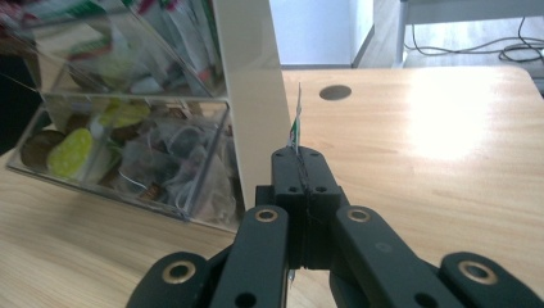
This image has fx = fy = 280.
camera-to-surface at column 271, row 17 distance:
9.7 in.
the surface at column 370, row 168 z distance from camera:
11.9 in.
farther from viewpoint the surface at column 377, row 112 vs the surface at column 433, row 197:
The surface at column 377, row 112.
the surface at column 348, row 183 camera range:
11.5 in.
the surface at column 377, row 112 / the surface at column 348, row 183 distance:
5.5 in.
the surface at column 521, row 161 depth:
10.6 in.
the surface at column 43, row 36 depth:
7.6 in.
distance between the surface at column 271, row 17 and the surface at column 370, row 168:
7.2 in.
